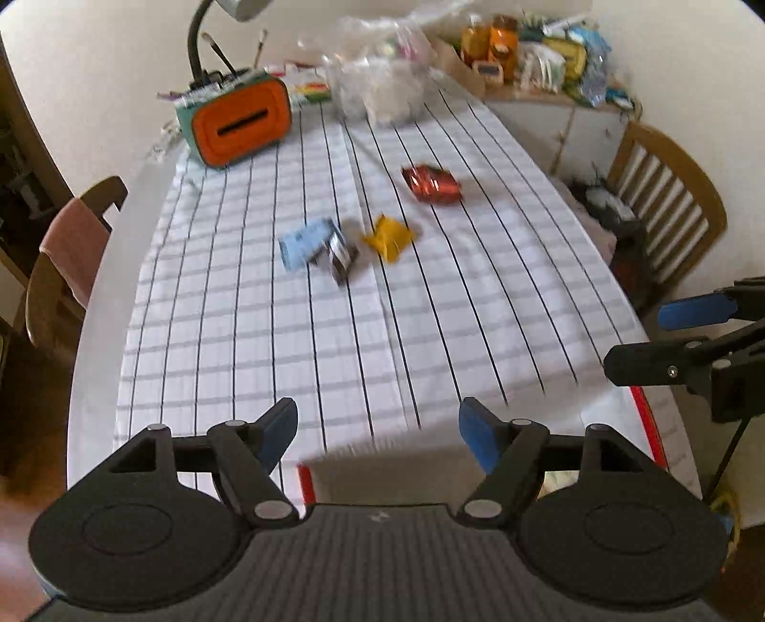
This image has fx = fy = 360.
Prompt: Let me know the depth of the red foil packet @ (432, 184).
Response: 44.7 centimeters

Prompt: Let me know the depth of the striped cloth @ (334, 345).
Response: 39.0 centimeters

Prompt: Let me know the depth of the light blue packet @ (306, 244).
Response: 45.1 centimeters

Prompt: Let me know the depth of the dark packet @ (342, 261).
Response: 41.6 centimeters

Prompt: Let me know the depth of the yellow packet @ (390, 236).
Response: 44.8 centimeters

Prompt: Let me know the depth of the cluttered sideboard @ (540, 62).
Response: 65.2 centimeters

